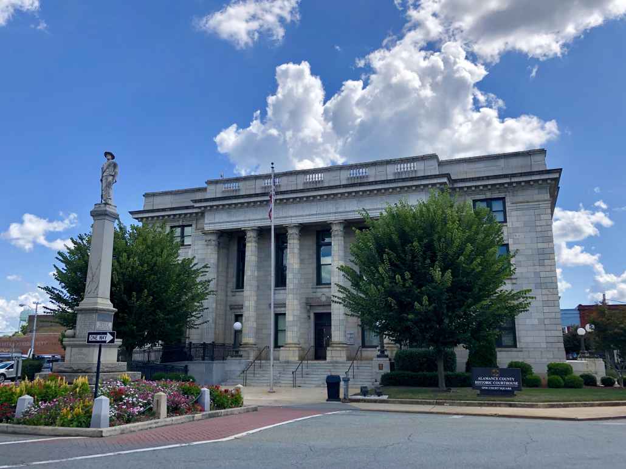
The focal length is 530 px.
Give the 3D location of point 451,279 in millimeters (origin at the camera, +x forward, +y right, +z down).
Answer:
(22281, 5797, 1898)

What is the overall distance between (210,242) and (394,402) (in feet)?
71.1

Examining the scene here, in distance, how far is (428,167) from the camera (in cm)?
3447

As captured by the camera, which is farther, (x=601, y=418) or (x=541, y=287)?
(x=541, y=287)

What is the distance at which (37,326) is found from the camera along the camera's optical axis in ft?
261

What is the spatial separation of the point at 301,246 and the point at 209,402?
858 inches

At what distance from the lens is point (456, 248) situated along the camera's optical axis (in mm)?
22719

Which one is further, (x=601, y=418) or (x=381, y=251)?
(x=381, y=251)

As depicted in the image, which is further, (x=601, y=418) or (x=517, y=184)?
(x=517, y=184)

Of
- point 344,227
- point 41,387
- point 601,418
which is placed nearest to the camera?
point 41,387

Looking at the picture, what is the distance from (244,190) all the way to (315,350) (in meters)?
12.6

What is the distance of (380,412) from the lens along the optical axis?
18594 millimetres

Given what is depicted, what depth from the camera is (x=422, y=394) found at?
74.1 feet

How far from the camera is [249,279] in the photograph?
120 ft

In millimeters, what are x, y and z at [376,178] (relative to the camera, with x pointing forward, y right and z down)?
(35594, 4254, -3765)

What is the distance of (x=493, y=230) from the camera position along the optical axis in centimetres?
2434

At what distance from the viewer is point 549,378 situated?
2822cm

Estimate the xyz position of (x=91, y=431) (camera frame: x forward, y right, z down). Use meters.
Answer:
(11.84, -4.93, 4.38)

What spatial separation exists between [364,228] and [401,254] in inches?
507

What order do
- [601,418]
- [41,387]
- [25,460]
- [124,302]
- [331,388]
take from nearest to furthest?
[25,460]
[41,387]
[601,418]
[331,388]
[124,302]

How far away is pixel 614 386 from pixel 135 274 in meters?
27.7

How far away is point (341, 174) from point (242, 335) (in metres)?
13.1

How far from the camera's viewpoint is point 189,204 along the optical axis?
41375 millimetres
